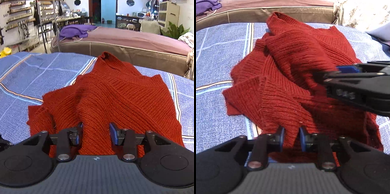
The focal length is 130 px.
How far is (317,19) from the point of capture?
779 millimetres

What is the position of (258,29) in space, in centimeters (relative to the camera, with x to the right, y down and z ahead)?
(-10.8, -21.5, 34.9)

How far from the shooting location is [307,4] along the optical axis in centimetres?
69.3

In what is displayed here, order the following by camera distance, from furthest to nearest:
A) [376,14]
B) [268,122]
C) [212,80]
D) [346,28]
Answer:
[376,14] > [346,28] > [212,80] > [268,122]

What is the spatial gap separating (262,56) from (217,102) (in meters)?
0.134

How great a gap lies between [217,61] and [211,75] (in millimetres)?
46

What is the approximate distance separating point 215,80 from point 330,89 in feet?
0.762

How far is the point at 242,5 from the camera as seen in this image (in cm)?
56.6

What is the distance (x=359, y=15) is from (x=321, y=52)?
766 mm

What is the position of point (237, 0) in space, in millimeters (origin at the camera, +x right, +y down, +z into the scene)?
(-360, -636, 579)

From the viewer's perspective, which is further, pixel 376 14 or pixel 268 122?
pixel 376 14

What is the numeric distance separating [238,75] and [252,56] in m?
0.062

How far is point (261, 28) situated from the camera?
0.356 metres

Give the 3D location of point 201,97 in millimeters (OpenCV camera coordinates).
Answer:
(-188, 0, 206)

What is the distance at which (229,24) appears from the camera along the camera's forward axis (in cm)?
34.3

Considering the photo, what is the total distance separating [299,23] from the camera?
29.0cm

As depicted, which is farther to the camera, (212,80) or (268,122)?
(212,80)

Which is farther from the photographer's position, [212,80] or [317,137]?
[212,80]

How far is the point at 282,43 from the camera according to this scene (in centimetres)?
20.9

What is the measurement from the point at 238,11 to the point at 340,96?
29.97 inches

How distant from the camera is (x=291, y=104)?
156 mm

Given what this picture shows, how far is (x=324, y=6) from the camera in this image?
72.9 cm

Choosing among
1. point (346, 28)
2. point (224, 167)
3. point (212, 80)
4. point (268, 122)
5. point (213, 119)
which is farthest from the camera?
point (346, 28)
